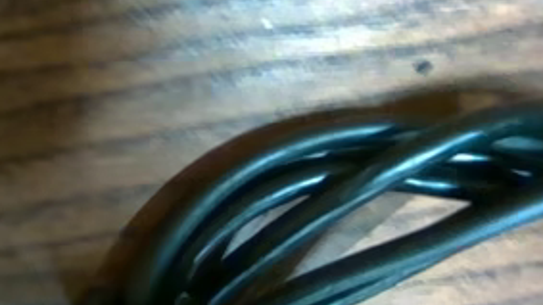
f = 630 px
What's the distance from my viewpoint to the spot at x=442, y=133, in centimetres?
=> Depth: 9.7 centimetres.
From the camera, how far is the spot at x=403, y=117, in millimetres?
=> It's about 99 millimetres away.
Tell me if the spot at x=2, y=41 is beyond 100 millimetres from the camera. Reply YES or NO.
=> NO
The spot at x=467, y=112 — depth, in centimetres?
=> About 10.0 centimetres from the camera.
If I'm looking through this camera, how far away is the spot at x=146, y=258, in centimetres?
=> About 9.3 centimetres.
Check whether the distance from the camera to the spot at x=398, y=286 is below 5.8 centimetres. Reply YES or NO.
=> NO
